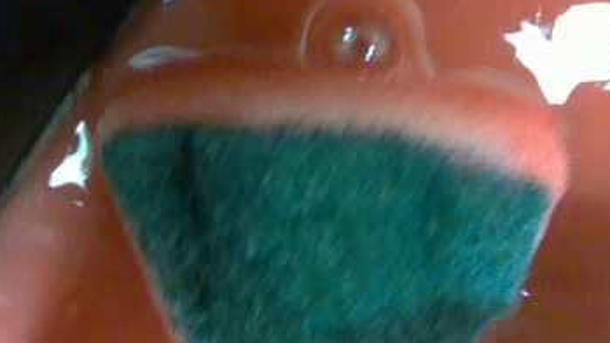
Query: Please tell me the depth of the point at (4, 296) as seen from the camera.
Result: 92 millimetres.
Query: I need the actual distance from the point at (14, 175) to the point at (4, 296), not the on-screen one.
Result: 22 millimetres.
Query: What's the as-the-crow-flies distance from the point at (479, 226) to the point at (214, 207)?
Result: 36 millimetres.
Query: distance from camera to the point at (483, 174)?
Result: 75 millimetres.
Query: What is the distance between the point at (540, 240) and the point at (483, 174), measured point to point?
Result: 15 millimetres.
Query: Let me know whether the point at (14, 175) is farther from the camera than 120 millimetres. Reply YES or NO.
Result: NO.
